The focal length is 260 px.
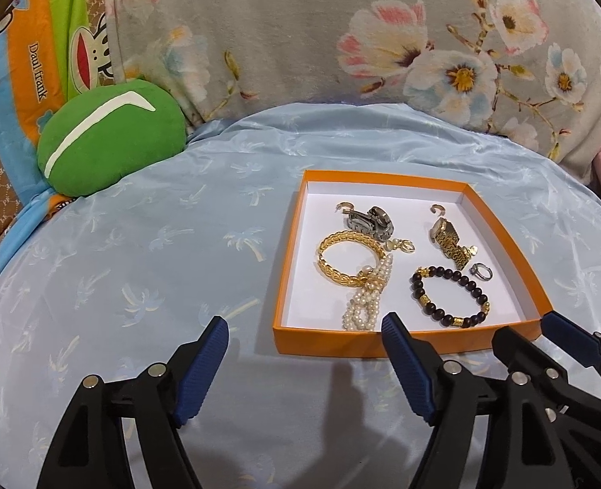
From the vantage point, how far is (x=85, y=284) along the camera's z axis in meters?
0.19

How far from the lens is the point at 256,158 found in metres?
0.39

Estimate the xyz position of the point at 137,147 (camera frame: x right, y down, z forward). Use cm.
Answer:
(-31.5, -18.9, 39.4)

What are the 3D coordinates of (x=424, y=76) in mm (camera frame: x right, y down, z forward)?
(248, -340, 388)

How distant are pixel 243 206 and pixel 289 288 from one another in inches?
5.63

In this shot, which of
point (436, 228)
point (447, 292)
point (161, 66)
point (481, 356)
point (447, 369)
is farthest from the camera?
point (161, 66)

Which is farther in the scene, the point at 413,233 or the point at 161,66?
the point at 161,66

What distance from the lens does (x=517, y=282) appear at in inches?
6.46

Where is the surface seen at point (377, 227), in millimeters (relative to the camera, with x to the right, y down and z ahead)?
(72, -16, 232)

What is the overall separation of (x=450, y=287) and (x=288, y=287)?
0.13 m

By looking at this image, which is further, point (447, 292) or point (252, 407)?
point (447, 292)

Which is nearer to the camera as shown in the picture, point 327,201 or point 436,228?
point 436,228

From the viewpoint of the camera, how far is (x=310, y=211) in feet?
0.89

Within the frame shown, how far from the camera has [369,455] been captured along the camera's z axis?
9.4 centimetres

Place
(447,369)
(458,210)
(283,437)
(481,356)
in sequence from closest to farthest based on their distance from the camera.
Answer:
(447,369), (283,437), (481,356), (458,210)

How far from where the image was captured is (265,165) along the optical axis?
37.6 centimetres

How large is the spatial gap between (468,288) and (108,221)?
0.43m

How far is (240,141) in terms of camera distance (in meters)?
0.43

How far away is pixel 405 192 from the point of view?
285 millimetres

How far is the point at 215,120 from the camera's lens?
51.8 centimetres

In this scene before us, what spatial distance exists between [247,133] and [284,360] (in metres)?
0.42

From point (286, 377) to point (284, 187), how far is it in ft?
0.79

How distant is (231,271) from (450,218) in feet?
0.80
